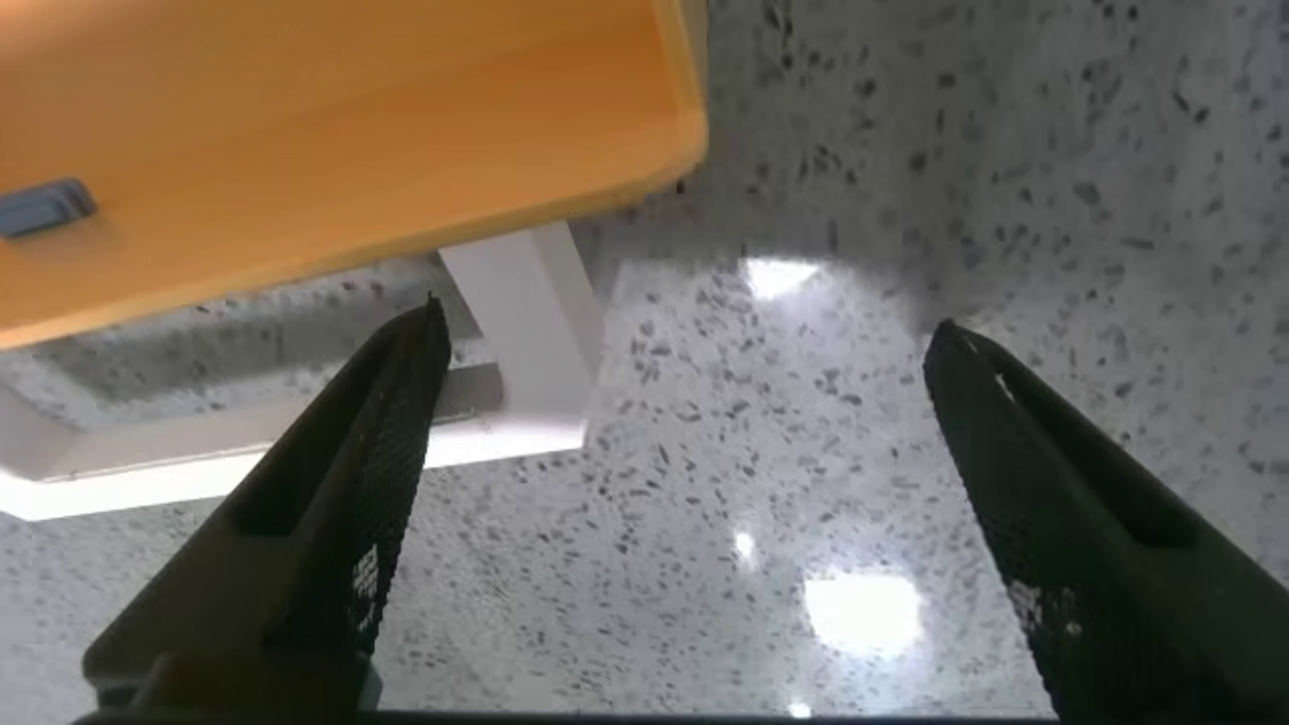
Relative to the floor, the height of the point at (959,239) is 0.0 cm.
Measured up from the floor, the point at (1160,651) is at 7.3 cm.
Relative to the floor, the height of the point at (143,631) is 8.5 cm.
